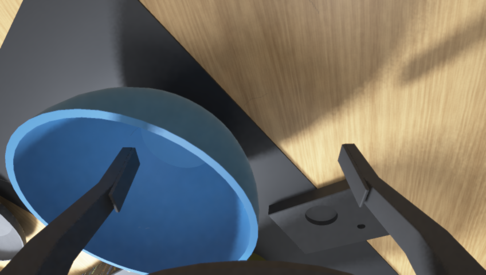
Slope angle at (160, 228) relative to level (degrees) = 65 degrees
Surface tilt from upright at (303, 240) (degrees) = 90 degrees
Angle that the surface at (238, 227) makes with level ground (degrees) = 74 degrees
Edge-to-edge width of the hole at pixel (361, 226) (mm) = 5 mm
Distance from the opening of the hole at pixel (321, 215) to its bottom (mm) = 4 mm
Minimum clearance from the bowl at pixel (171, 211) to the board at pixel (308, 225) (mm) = 40 mm
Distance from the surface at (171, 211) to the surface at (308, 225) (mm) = 96 mm
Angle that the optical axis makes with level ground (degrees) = 52 degrees
